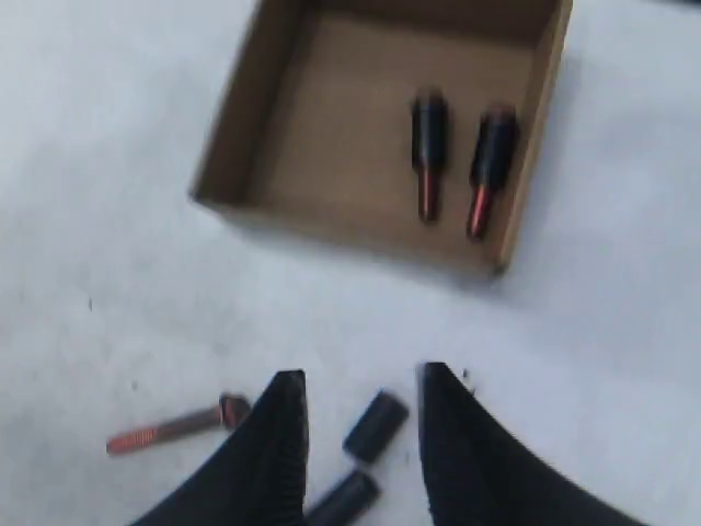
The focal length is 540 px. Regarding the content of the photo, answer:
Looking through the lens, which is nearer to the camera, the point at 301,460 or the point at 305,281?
the point at 301,460

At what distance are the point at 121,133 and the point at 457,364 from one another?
8.61 inches

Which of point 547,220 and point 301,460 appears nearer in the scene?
point 301,460

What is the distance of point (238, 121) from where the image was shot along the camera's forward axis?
0.266 meters

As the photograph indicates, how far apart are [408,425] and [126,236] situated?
0.177 m

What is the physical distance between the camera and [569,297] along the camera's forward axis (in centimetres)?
27.1

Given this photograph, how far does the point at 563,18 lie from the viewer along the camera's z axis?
0.776 ft

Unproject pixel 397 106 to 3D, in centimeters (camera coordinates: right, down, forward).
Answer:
(2.4, -7.2, 28.9)

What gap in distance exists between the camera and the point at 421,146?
27.2cm

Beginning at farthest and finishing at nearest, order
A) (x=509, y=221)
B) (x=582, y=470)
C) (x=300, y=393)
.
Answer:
(x=582, y=470), (x=509, y=221), (x=300, y=393)

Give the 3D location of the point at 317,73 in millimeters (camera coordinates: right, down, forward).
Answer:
(-19, -91, 296)

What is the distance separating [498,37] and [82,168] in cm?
23.7

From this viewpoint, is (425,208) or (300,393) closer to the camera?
(300,393)

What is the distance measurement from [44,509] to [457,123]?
0.943 ft

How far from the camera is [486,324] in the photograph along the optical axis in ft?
0.889

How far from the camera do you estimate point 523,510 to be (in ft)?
0.215

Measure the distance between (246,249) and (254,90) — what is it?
8.2 centimetres

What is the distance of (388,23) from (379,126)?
60mm

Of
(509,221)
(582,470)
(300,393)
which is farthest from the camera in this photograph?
(582,470)

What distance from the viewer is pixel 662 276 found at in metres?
0.269

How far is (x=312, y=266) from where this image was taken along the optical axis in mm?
280

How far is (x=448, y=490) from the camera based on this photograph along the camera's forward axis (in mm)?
87

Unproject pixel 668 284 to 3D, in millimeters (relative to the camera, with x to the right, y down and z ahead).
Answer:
(157, 22, 269)
